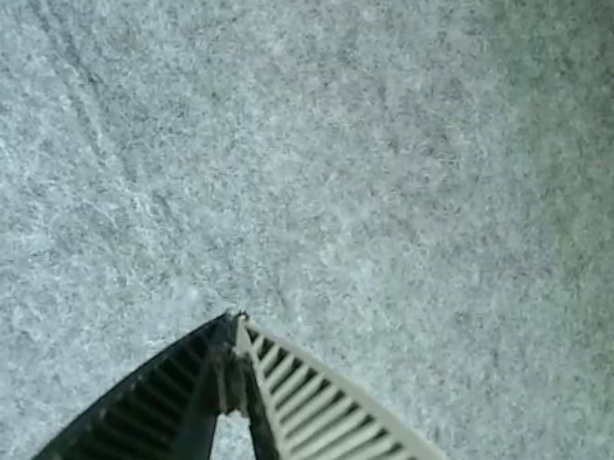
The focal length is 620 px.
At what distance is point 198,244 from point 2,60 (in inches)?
2.92

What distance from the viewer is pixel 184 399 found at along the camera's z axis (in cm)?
10.4

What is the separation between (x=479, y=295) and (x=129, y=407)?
0.169m

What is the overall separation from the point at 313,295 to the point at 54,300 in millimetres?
82

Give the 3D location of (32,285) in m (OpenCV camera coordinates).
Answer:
(-0.077, 0.016, 0.170)

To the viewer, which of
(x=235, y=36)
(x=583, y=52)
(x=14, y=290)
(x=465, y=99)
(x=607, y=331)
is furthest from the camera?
(x=607, y=331)

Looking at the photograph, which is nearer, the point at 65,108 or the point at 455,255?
the point at 65,108

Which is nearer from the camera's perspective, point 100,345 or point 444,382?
point 100,345

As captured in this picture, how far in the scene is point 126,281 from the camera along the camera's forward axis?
0.181m

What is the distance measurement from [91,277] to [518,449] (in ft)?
0.604

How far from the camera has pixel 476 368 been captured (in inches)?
9.54

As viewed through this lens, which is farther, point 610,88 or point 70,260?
point 610,88

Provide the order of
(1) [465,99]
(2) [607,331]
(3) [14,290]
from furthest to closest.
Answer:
(2) [607,331] → (1) [465,99] → (3) [14,290]

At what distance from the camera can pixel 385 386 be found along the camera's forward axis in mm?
225

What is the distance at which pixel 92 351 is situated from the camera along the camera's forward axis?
17.8 centimetres

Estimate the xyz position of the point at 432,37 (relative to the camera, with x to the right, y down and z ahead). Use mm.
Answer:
(43, -67, 221)

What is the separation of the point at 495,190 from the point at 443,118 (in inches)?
1.42

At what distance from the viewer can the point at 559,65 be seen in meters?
0.247

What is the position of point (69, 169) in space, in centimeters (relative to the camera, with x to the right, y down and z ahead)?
(-6.7, -1.7, 17.2)

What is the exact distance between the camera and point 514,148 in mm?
241

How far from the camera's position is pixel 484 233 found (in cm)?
23.9

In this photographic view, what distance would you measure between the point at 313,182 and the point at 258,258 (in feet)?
0.102

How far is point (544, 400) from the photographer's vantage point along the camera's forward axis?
26.0 cm
